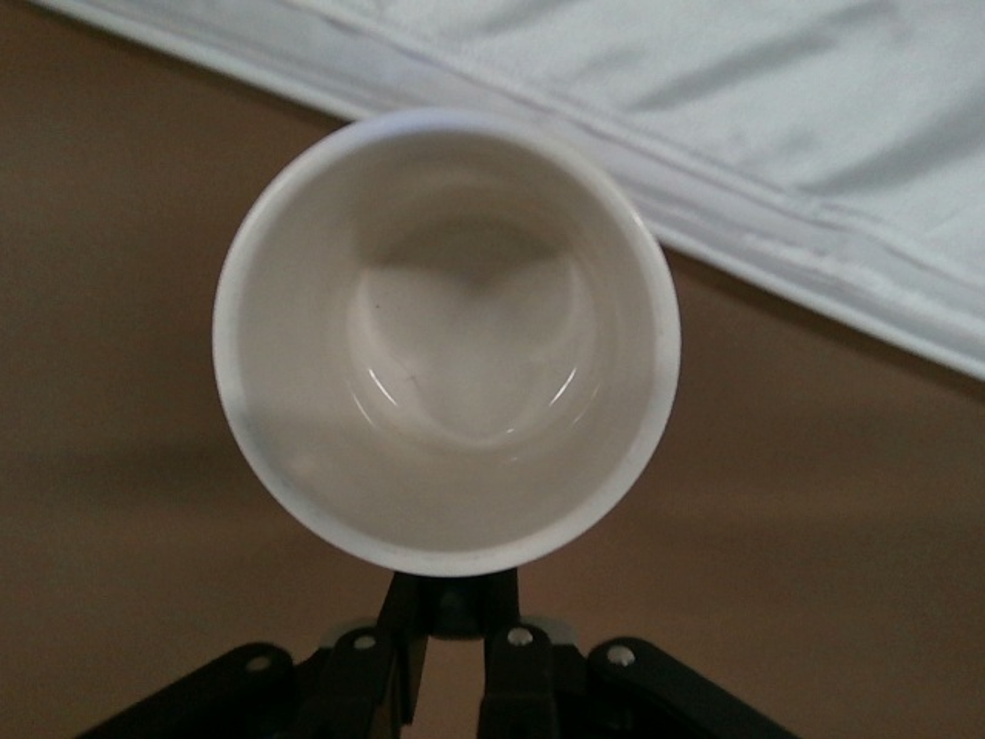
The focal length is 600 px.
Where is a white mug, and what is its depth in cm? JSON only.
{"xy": [447, 331], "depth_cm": 19.5}
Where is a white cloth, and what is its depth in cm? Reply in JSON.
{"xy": [794, 145], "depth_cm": 26.3}
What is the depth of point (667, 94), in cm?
26.5
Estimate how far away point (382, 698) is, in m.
0.097
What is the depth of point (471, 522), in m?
0.145
